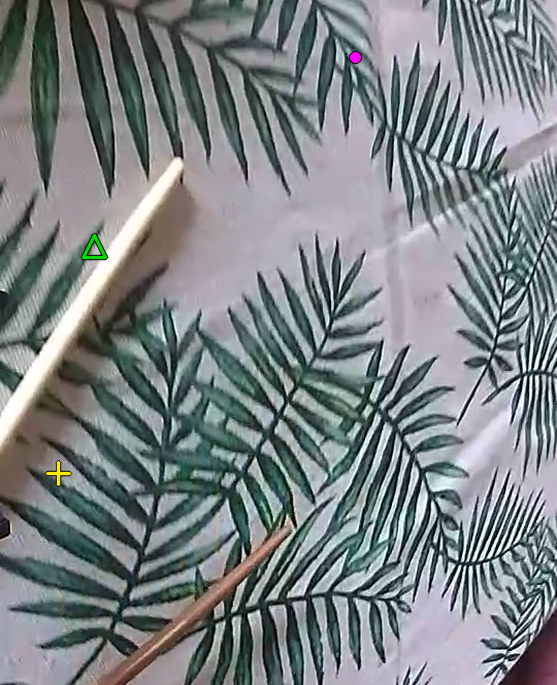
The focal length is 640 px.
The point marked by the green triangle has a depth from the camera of 6.4 inches.
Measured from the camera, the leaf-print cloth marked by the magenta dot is 8.9 inches away.
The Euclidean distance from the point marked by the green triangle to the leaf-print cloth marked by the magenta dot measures 5.2 inches.
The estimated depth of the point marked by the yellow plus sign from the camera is 6.2 inches.
